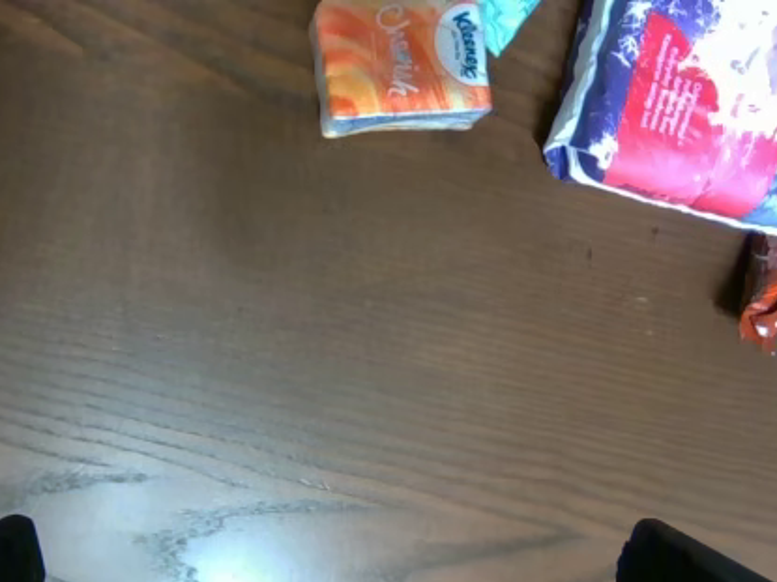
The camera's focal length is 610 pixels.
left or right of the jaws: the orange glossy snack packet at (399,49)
Right
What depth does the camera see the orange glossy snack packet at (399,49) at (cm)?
Approx. 25.6 centimeters
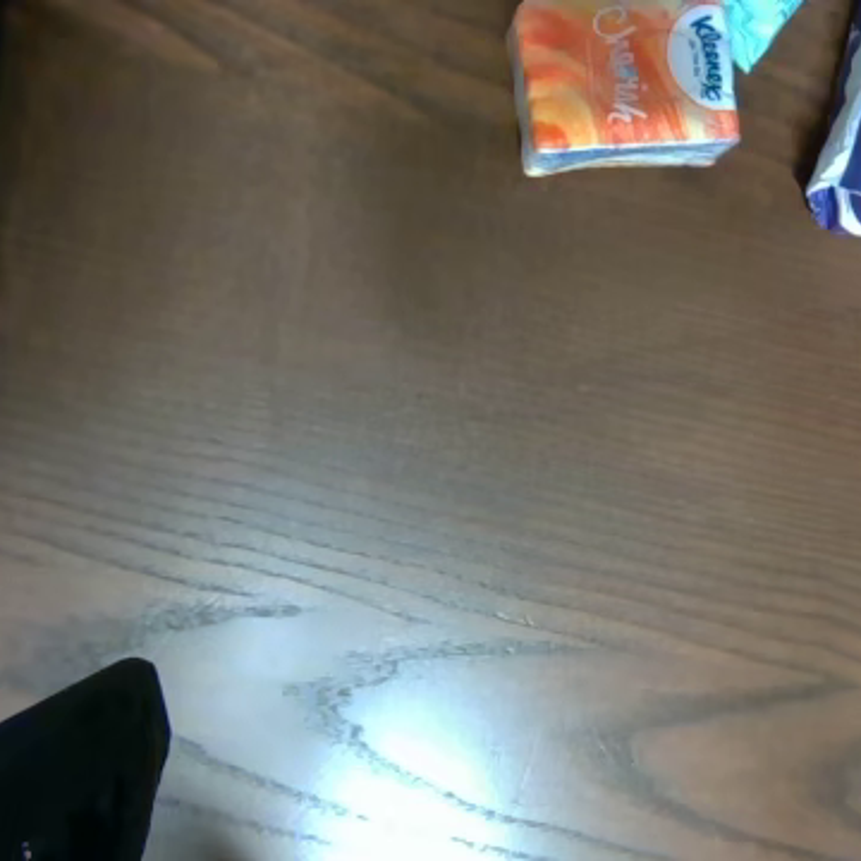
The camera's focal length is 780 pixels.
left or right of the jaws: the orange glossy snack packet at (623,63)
Right
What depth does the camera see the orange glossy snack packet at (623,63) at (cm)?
Approx. 25.6 centimeters
